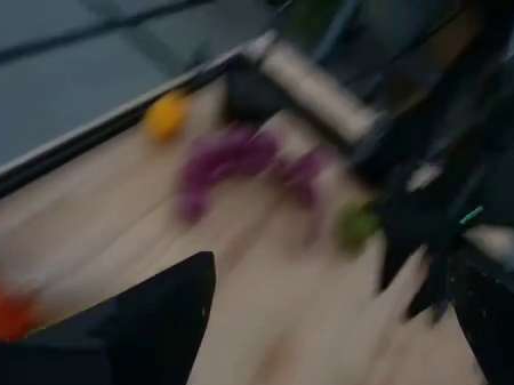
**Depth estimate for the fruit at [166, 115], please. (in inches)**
23 in or so.

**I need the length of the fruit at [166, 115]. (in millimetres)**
I'd guess 88 mm.

